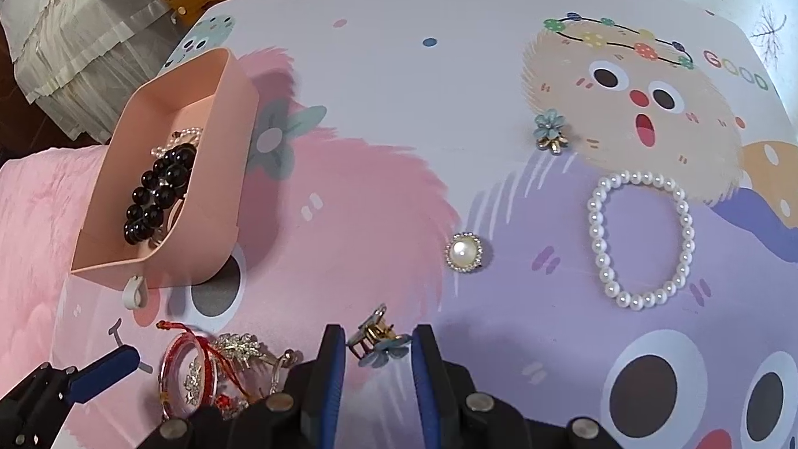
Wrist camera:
Measured across, the round pearl brooch comes to 0.7 inches.
The camera is separated from the round pearl brooch by 6.6 inches.
The photo places the blue flower pin at a depth of 6.7 inches.
